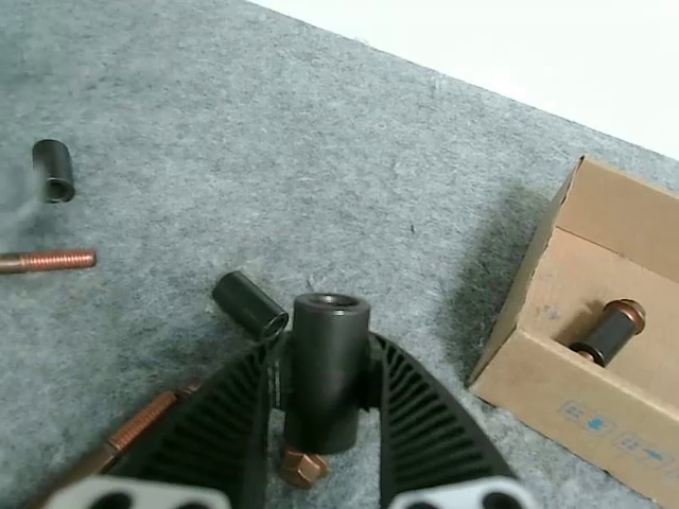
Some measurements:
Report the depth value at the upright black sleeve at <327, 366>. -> 11.9 cm
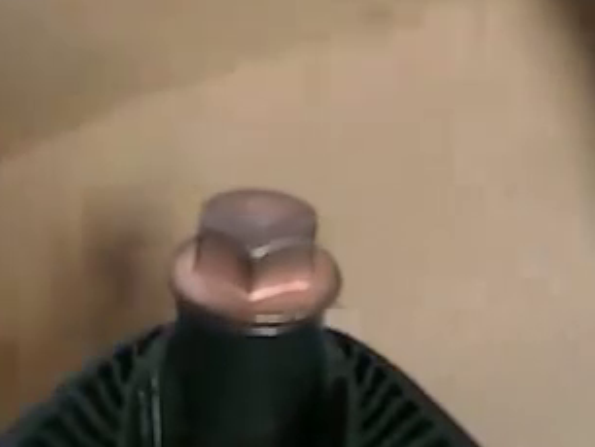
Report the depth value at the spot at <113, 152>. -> 20.1 cm
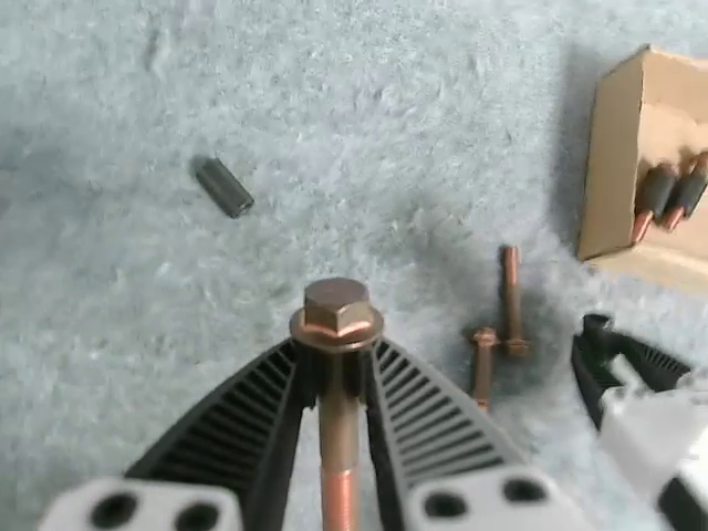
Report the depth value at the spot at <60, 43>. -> 30.4 cm
